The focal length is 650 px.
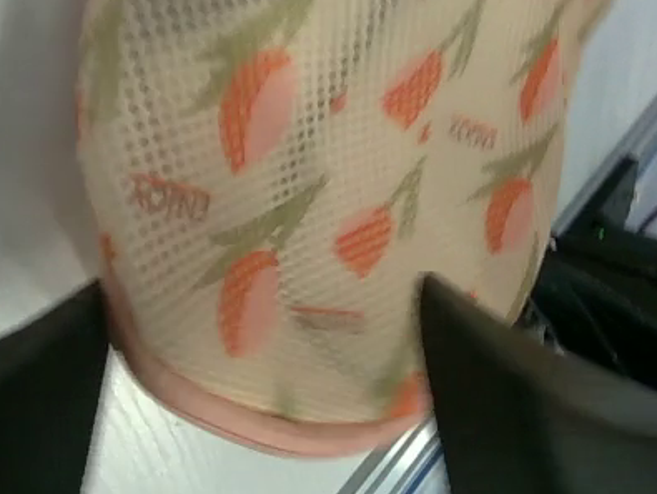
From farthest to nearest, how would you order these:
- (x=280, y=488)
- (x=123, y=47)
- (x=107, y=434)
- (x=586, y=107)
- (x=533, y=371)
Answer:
(x=586, y=107) > (x=280, y=488) > (x=107, y=434) > (x=123, y=47) > (x=533, y=371)

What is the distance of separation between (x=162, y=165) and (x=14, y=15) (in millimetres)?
48

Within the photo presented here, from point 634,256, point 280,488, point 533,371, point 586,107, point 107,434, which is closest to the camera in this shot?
point 533,371

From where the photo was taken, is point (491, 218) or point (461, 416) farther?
point (491, 218)

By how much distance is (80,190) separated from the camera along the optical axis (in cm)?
15.7

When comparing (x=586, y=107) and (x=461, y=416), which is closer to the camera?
(x=461, y=416)

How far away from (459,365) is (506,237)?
4.65 inches

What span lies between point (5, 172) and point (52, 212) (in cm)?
1.7

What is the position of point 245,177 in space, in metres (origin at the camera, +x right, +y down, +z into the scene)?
(-0.017, -0.015, 0.134)

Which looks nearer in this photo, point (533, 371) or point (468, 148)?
point (533, 371)

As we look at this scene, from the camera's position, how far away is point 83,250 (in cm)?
16.5

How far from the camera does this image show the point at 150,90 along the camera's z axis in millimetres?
116

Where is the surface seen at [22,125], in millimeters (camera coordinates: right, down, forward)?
(-68, -27, 139)

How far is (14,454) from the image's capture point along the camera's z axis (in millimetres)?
91

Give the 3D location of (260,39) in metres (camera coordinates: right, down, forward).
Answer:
(-0.013, -0.041, 0.125)

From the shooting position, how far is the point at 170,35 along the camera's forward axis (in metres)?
0.12

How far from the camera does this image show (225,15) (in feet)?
0.39

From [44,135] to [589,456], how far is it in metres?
0.13

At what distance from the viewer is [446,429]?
0.426 ft

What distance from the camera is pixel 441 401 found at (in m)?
0.13

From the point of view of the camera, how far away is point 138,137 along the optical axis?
0.12m
